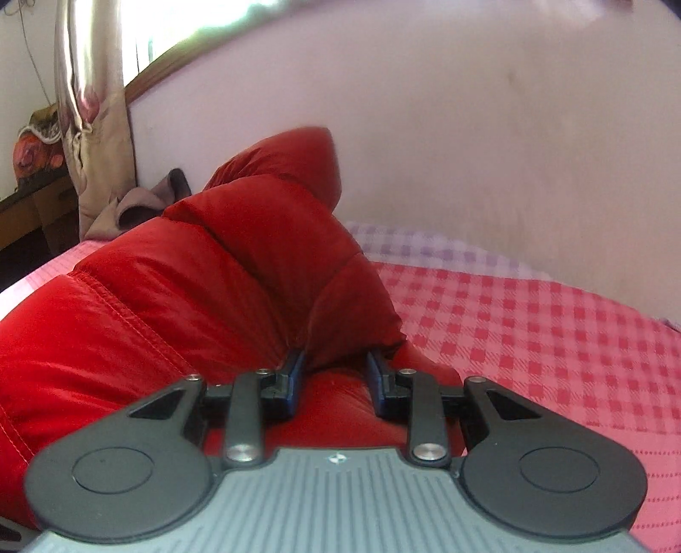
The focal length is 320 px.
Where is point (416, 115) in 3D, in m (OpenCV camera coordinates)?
(0.090, -0.206, 0.333)

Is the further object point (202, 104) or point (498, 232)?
point (202, 104)

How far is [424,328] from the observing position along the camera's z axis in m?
0.302

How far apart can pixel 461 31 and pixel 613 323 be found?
1.201 feet

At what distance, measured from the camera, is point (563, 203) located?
0.282m

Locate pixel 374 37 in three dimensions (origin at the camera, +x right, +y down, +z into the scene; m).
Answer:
(0.041, -0.307, 0.299)

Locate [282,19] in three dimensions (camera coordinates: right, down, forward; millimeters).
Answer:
(-87, -396, 338)

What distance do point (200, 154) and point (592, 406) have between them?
76.9 centimetres

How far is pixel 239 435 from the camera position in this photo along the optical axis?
6.3 cm

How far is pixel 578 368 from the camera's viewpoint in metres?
0.226

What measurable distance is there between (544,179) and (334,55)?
1.003ft

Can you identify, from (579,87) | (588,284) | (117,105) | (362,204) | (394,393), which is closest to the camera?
(394,393)

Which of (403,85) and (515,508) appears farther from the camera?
(403,85)

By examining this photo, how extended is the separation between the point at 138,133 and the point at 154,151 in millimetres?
124

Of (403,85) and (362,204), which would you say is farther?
(362,204)

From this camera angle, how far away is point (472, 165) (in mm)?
327

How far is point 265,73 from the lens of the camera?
1.344 ft

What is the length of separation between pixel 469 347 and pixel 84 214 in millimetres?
1050

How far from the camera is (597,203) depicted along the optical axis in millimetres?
255

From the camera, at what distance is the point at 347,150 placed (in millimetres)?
412

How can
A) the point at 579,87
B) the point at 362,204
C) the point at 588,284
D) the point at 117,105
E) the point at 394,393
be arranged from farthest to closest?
the point at 117,105 → the point at 362,204 → the point at 588,284 → the point at 579,87 → the point at 394,393

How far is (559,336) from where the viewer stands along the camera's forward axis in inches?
10.30

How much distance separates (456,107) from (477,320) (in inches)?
9.36
